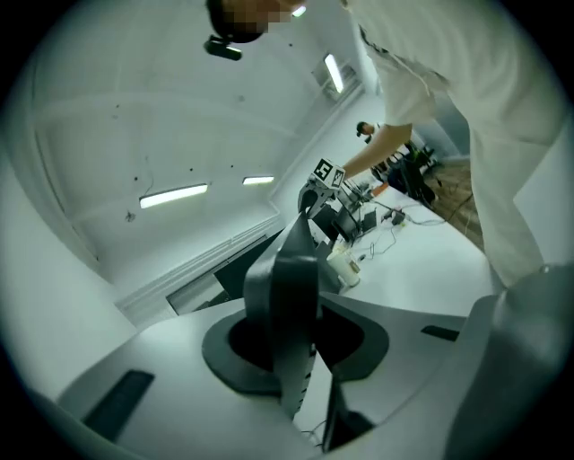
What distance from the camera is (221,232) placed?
3.444 m

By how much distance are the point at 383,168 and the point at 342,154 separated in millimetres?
1299

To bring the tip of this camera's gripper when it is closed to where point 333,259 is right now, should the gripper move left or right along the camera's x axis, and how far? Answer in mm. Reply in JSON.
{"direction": "right", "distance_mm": 196}

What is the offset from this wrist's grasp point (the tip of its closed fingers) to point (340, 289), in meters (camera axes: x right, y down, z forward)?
(0.265, 0.283, 0.549)

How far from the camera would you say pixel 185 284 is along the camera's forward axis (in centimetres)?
238.3

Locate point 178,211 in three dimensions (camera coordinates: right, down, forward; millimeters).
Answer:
(-2624, -357, 2672)

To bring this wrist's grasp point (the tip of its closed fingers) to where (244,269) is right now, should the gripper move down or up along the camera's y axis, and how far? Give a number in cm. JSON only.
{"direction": "down", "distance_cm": 12.9}

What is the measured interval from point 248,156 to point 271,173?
149.5 centimetres

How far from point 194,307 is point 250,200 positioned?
3.721m

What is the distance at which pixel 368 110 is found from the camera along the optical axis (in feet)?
9.500

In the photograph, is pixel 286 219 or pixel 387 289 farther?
pixel 286 219

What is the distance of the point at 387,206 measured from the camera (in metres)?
1.139

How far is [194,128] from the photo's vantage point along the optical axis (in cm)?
177.1

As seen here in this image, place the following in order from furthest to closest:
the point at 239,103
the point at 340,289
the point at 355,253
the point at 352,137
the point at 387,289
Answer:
the point at 352,137, the point at 239,103, the point at 355,253, the point at 340,289, the point at 387,289

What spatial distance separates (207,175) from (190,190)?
3.044 feet

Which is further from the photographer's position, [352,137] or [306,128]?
[306,128]

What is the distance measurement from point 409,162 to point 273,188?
15.309 feet

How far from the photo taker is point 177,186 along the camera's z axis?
234.8 cm

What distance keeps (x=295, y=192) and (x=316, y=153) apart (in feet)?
5.033

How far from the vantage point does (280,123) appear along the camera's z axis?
3122 mm

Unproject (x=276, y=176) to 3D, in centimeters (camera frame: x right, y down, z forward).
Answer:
(-46.9, -190.1, 494.3)

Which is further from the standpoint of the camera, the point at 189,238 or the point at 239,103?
the point at 189,238

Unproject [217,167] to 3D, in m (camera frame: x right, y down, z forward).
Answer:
(-1.713, -1.416, 2.877)

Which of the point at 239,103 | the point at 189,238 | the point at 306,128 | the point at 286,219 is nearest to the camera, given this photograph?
the point at 239,103

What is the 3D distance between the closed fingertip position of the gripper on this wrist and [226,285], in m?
0.455

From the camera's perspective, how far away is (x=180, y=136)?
168.3 cm

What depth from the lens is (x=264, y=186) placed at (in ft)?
16.700
